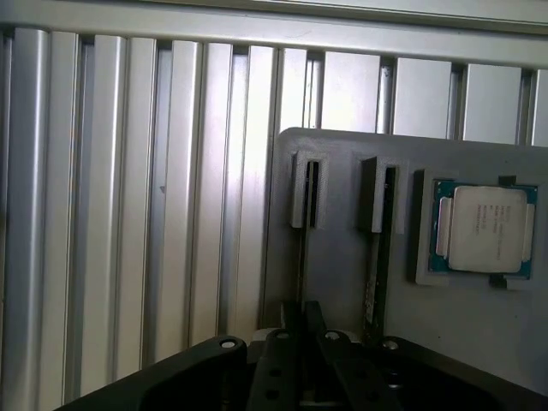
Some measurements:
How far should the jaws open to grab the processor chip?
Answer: about 2.0 inches
